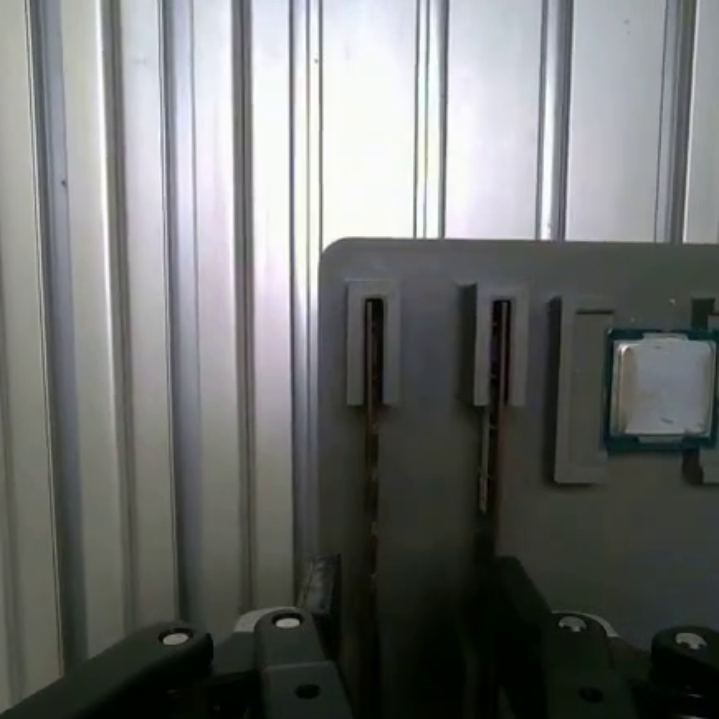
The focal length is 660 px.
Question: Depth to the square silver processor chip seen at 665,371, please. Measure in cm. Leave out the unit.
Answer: 19.5

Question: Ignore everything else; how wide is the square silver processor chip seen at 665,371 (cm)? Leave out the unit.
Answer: 3.2

